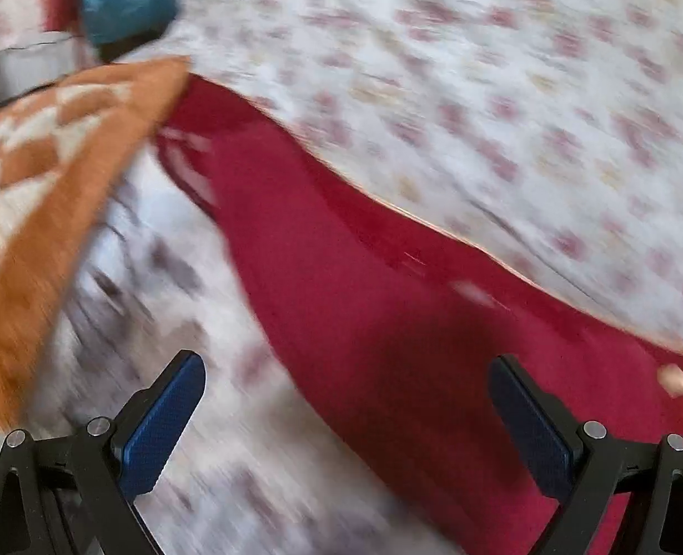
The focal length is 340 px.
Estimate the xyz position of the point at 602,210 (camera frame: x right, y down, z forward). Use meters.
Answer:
(0.237, -0.059, 0.240)

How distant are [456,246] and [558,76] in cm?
20.1

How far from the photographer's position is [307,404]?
200 millimetres

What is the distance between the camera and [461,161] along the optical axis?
286 mm

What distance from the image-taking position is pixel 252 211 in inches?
10.73

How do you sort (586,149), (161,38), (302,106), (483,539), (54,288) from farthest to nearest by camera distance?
1. (161,38)
2. (302,106)
3. (586,149)
4. (54,288)
5. (483,539)

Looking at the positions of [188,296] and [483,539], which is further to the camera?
[188,296]

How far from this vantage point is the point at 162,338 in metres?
0.225

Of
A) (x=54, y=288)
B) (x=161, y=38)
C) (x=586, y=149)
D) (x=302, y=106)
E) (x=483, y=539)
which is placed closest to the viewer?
(x=483, y=539)

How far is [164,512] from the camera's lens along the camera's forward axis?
0.141m

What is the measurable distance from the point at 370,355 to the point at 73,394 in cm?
21.0

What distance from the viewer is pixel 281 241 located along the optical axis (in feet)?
0.905

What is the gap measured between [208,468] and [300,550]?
0.234 ft

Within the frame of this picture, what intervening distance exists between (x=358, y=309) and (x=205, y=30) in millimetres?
480

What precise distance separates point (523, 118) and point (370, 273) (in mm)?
200

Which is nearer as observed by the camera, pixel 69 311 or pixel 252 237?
pixel 69 311

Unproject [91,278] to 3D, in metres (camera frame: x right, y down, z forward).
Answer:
(-0.169, 0.002, 0.187)

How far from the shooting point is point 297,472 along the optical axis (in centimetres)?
16.7

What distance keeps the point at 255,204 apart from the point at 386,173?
0.132 metres

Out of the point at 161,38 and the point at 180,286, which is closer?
the point at 180,286

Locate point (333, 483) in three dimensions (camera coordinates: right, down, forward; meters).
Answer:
(-0.005, 0.110, 0.160)

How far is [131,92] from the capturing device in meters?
0.248

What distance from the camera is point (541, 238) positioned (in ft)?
0.909
